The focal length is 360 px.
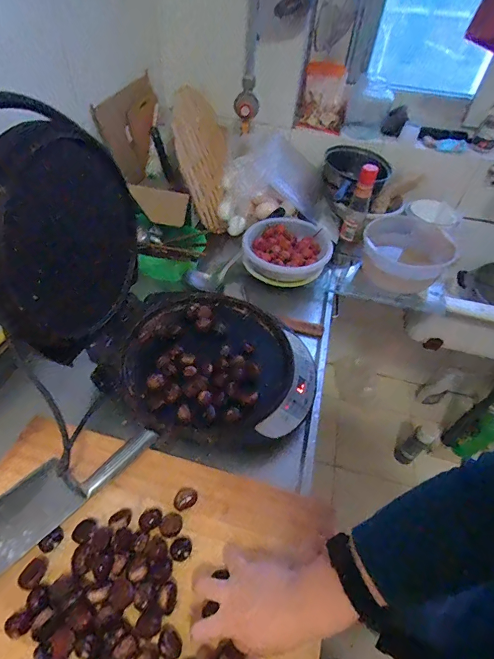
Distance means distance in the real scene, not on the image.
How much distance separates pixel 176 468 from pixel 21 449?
0.753 ft

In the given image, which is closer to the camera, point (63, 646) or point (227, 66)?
point (63, 646)

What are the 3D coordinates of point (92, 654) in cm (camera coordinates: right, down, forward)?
(-15.9, 33.5, 37.1)

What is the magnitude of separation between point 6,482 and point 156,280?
46.3cm

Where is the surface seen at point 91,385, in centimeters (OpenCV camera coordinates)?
(-24.8, 8.9, 57.5)

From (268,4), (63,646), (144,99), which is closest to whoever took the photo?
(63,646)

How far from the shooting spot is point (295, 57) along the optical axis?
0.866 m

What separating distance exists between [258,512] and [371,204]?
75.8 centimetres

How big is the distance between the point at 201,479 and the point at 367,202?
0.734m

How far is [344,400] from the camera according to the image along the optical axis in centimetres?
158.4

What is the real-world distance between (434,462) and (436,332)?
81.9cm

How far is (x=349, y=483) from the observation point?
4.377ft

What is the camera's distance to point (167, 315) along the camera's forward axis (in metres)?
0.676

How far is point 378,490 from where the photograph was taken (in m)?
1.324

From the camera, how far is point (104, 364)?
59.7 centimetres

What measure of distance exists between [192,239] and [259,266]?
0.171m

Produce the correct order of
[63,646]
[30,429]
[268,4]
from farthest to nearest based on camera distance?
[268,4] > [30,429] > [63,646]

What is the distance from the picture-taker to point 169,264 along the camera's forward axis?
799 millimetres

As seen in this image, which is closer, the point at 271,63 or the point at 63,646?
the point at 63,646

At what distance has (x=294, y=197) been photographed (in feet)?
2.930

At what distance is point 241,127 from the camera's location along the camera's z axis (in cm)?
94.4

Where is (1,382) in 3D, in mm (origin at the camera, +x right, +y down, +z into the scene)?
(-357, 76, 524)

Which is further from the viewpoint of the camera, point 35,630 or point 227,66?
point 227,66
